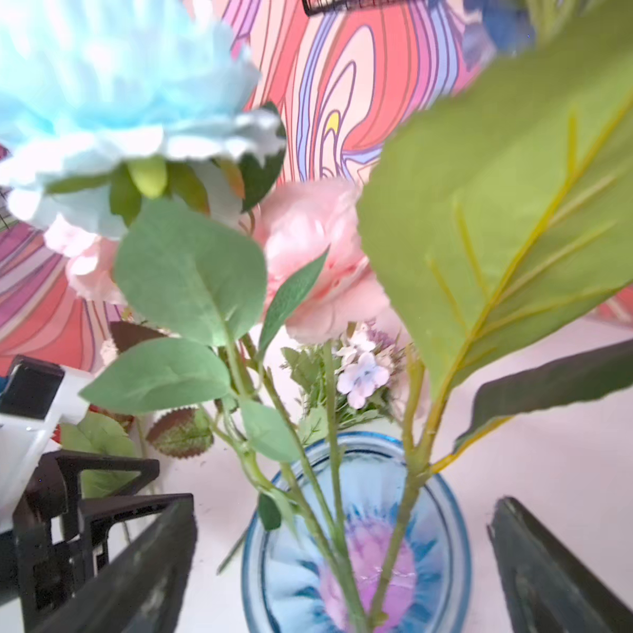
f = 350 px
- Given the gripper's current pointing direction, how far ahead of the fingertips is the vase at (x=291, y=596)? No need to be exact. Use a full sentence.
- For the fingertips to be even with the vase at (x=291, y=596), the arm must advance 0.03 metres.
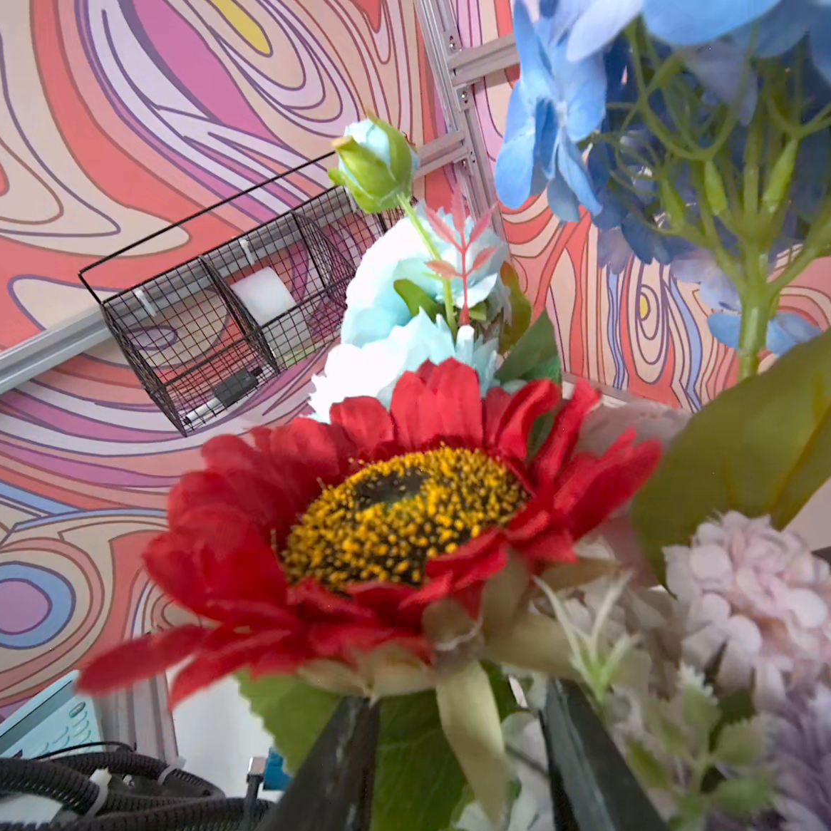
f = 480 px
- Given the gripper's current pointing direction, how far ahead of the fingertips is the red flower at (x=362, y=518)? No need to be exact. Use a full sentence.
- For the fingertips to be even with the red flower at (x=362, y=518), the arm must advance 0.03 metres.
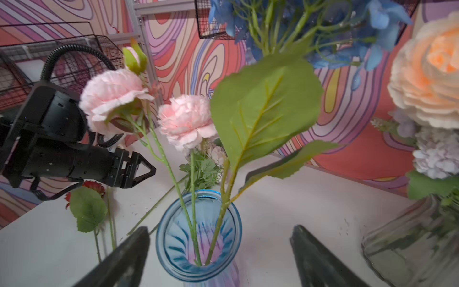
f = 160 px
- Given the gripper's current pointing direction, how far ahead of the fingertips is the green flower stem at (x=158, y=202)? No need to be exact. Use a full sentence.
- For the fingertips to be even with the green flower stem at (x=158, y=202), the arm must advance 0.29 metres.
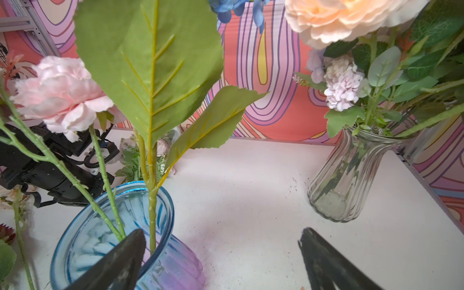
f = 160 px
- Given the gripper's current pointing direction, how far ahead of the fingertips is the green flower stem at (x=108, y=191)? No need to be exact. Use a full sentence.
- For the fingertips to be even with the green flower stem at (x=108, y=191), the arm must advance 0.07 metres.
